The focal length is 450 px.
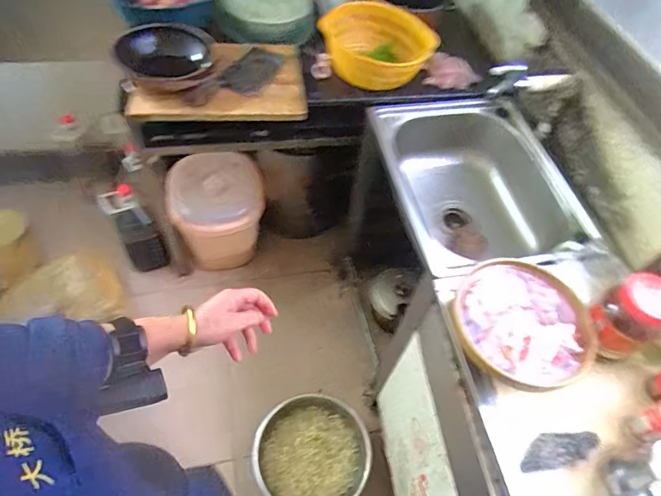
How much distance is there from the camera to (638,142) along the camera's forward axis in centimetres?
89.7

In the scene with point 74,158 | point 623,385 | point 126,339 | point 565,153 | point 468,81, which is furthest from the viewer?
point 74,158

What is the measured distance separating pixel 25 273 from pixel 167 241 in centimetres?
47.3

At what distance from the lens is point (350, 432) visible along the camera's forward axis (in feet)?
4.385

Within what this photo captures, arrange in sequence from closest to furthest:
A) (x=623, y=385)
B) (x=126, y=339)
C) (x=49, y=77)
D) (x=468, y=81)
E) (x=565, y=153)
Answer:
(x=126, y=339), (x=623, y=385), (x=565, y=153), (x=468, y=81), (x=49, y=77)

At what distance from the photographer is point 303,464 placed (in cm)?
129.1

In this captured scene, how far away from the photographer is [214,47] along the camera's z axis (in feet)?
3.775

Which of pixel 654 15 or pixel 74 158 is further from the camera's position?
pixel 74 158

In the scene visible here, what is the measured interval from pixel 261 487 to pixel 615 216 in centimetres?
114.7

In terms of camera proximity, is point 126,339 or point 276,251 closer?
point 126,339

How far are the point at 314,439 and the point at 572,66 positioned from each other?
1.196 metres

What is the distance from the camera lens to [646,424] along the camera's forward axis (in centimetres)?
66.7

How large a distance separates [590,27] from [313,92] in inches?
25.01

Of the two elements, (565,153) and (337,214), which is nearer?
(565,153)

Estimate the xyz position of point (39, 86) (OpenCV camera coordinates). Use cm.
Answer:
(-92.5, -51.4, 142.7)

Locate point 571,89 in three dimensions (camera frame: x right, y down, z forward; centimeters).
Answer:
(56.6, -37.2, 103.7)

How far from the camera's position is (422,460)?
96.6 cm

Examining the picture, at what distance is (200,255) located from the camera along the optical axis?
5.191ft

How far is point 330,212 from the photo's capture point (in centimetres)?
166.0

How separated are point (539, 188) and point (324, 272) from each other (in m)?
0.857

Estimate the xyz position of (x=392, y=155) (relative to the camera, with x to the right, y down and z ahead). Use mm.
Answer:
(173, -257, 1230)

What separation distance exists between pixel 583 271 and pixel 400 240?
77.0 cm

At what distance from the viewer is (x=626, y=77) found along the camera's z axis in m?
0.901
